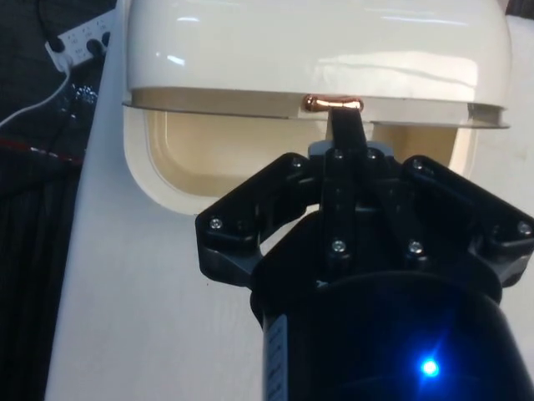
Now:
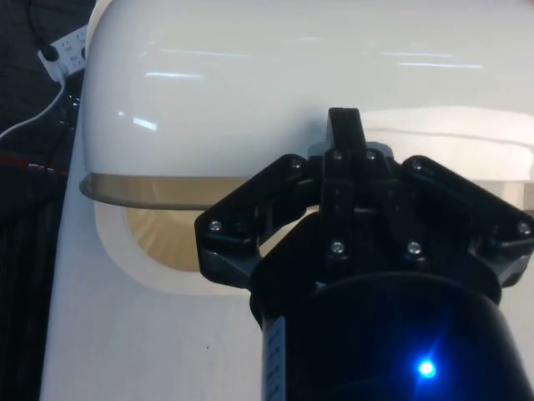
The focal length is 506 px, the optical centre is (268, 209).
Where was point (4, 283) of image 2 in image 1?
[5, 258]
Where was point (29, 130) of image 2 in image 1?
[33, 117]
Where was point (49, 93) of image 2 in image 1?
[54, 82]
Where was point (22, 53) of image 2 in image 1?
[30, 44]
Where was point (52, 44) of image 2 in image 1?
[59, 36]
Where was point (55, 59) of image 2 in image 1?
[61, 51]
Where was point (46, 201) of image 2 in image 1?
[50, 180]
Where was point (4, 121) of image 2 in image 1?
[9, 107]
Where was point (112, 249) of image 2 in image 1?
[137, 175]
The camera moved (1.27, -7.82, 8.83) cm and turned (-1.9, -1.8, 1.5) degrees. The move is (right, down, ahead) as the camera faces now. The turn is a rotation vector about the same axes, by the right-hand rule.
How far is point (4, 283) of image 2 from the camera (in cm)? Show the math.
In image 1: (5, 258)
Lens distortion: small
Without the rotation = (5, 258) rotated by (1.9, 1.8, -1.5) degrees = (27, 247)
Shift in y = 247 - 283 = -36 px
Pixels from centre = 247 - 209 = 38 px
Depth = (focal length * move down - pixels from centre * move ahead) / shift = (506 * (-7.82) - 38 * 8.83) / (-36) = (-3956.92 - 335.54) / (-36) = -4292.46 / (-36) = 119.2 cm
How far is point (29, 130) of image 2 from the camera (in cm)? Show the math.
In image 1: (33, 117)
Lens distortion: small
Without the rotation = (33, 117) rotated by (1.9, 1.8, -1.5) degrees = (48, 107)
Shift in y = 107 - 130 = -23 px
Pixels from centre = 107 - 209 = -102 px
Depth = (focal length * move down - pixels from centre * move ahead) / shift = (506 * (-7.82) - (-102) * 8.83) / (-23) = (-3956.92 - (-900.66)) / (-23) = -3056.26 / (-23) = 132.9 cm
